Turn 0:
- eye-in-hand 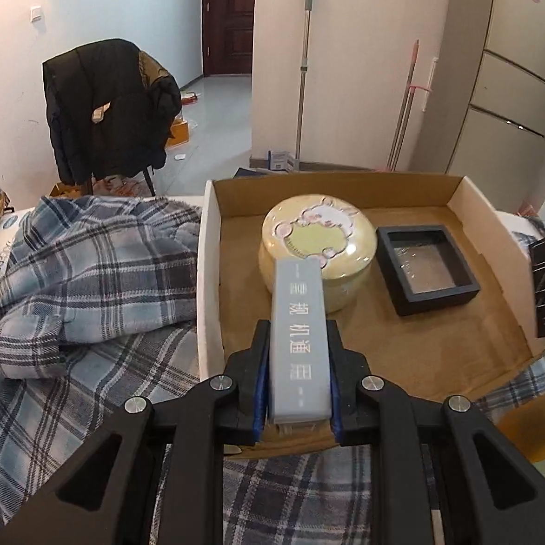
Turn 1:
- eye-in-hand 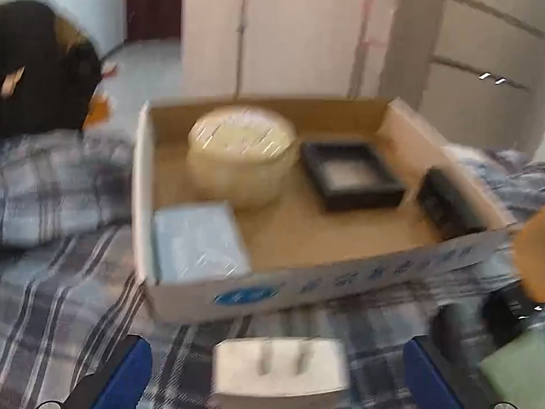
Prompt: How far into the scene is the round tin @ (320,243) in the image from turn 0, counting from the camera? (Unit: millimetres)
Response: It's roughly 159 millimetres from the lens.

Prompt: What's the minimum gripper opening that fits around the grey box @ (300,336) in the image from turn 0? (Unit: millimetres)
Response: Somewhere near 18 millimetres.

